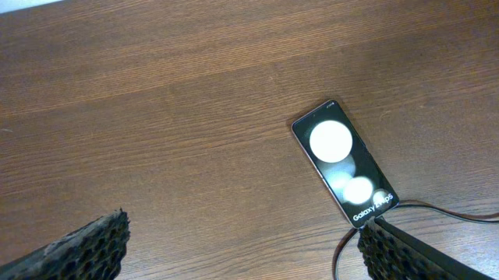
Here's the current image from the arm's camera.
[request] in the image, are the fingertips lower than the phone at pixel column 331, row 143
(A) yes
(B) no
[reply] A
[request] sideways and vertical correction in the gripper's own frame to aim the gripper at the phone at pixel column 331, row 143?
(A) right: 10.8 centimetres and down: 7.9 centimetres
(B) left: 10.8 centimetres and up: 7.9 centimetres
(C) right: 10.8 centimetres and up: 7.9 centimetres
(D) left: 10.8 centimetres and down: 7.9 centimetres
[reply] A
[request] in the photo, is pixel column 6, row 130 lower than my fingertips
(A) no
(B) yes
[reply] A
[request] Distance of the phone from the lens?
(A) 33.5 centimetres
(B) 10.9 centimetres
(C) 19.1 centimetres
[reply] A
